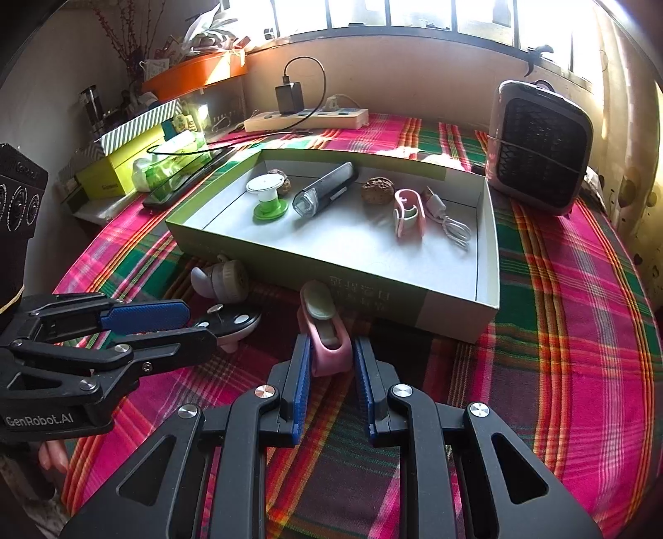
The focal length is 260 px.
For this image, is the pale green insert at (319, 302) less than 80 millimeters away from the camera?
Nope
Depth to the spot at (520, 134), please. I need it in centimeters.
Close to 16.6 centimeters.
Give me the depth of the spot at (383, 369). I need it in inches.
About 3.7 inches from the camera.
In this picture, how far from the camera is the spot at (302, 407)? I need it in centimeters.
8.1 centimeters.
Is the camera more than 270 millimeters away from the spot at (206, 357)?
Nope
